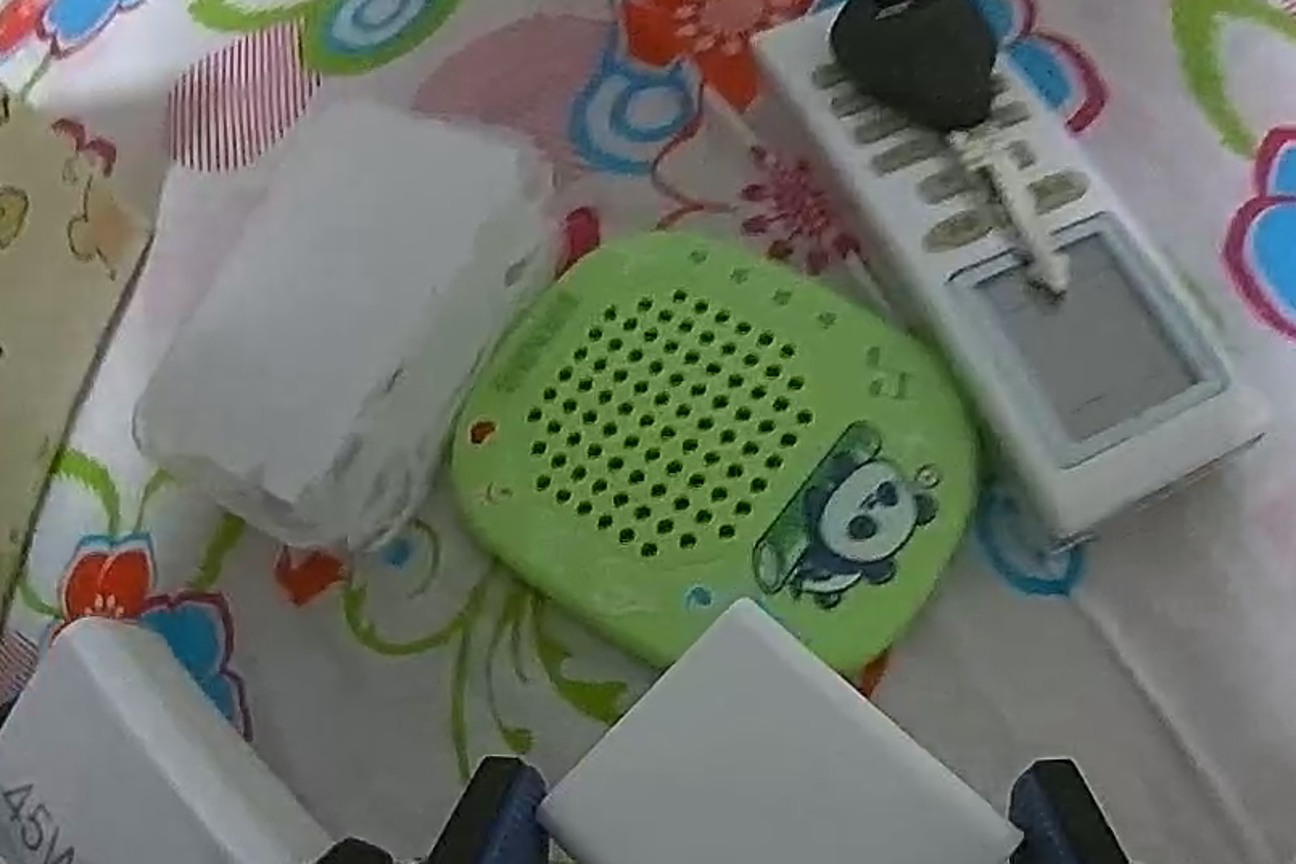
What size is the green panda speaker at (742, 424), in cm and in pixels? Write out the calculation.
Real size: about 7.4 cm
Edges: (610, 643), (826, 287)
Size in the image = sqrt((826 - 610)^2 + (643 - 287)^2) = 416 px
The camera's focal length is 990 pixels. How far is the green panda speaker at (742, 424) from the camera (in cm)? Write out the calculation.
Distance = focal length * real size / size in the image = 990 * 7.4 / 416 = 17.6 cm
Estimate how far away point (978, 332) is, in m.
0.162
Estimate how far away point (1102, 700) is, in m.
0.158
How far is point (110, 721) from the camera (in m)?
0.121
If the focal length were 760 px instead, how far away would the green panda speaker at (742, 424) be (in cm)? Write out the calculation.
Distance = focal length * real size / size in the image = 760 * 7.4 / 416 = 13.5 cm
